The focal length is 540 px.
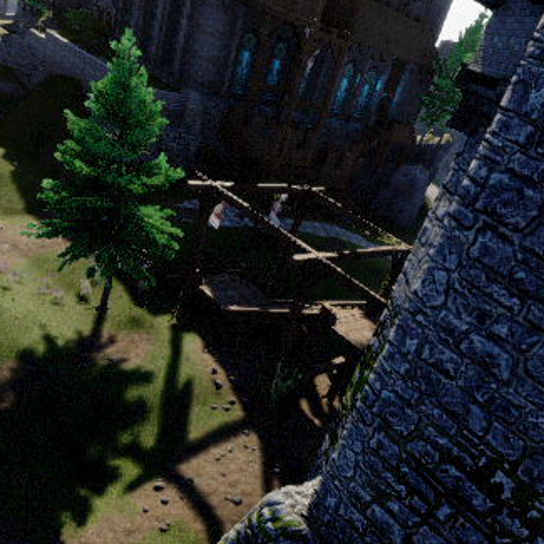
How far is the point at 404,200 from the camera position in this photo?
53646mm

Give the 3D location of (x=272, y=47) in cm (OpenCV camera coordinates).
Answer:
(12, -1534, 4065)

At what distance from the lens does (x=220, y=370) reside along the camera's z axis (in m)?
22.3

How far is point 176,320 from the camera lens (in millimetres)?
24855

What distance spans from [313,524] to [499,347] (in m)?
5.34

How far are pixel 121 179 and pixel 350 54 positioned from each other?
104 ft

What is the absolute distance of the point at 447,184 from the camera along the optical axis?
13712 mm

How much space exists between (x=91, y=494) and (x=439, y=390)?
12.6 meters

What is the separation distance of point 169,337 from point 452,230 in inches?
692

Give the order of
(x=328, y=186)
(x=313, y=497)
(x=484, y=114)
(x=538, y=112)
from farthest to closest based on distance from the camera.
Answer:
(x=328, y=186), (x=484, y=114), (x=313, y=497), (x=538, y=112)

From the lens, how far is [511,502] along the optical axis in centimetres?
703

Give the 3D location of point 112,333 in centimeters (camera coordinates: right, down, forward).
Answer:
(-684, 285, 2329)

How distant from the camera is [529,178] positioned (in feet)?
22.2

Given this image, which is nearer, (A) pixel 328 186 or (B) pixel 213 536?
(B) pixel 213 536

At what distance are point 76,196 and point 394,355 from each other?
15.4m

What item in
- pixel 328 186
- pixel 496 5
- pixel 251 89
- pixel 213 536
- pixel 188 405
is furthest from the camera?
pixel 328 186

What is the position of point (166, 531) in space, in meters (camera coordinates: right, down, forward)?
(-3.07, 7.62, 14.77)

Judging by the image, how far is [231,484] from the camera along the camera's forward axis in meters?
17.0

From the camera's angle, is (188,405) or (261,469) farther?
(188,405)

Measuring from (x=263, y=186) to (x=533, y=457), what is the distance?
18.7 metres

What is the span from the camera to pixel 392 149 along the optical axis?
5519cm

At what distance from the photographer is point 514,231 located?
6902 millimetres
